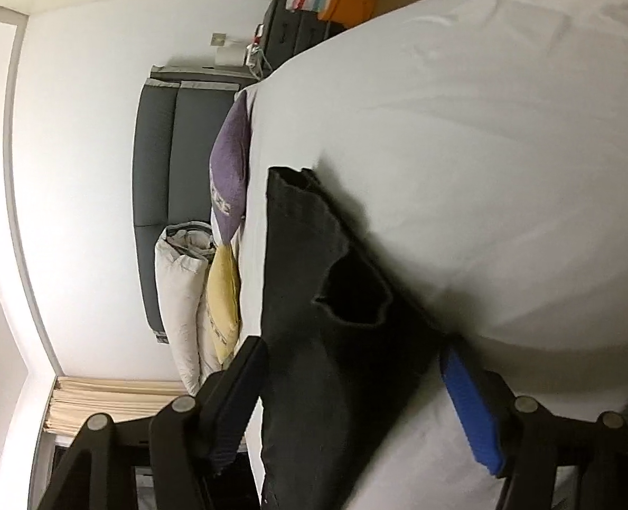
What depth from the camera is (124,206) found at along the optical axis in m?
1.975

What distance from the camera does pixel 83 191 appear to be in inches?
72.55

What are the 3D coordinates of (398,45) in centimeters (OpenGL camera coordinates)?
(4.9, 13.2, -16.7)

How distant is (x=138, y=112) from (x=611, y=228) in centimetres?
220.0

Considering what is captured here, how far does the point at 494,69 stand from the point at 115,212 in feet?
7.881

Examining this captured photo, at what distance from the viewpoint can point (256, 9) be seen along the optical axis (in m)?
1.654

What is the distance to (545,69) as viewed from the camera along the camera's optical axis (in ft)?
0.244

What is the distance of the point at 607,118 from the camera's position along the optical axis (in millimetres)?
57

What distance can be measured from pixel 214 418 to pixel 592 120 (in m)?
0.137

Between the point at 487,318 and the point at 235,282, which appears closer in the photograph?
the point at 487,318

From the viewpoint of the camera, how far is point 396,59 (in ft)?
0.553

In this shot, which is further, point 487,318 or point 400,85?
point 400,85

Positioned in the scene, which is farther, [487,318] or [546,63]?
[487,318]

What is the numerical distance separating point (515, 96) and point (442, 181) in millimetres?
52

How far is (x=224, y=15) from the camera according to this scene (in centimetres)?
163.1

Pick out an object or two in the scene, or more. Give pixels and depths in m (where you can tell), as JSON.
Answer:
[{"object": "leg hems", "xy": [330, 290]}, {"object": "nightstand", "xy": [298, 24], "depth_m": 1.443}]

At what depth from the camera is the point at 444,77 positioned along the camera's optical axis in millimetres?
128

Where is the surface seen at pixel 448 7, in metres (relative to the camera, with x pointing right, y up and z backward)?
(0.065, 0.128, -0.118)
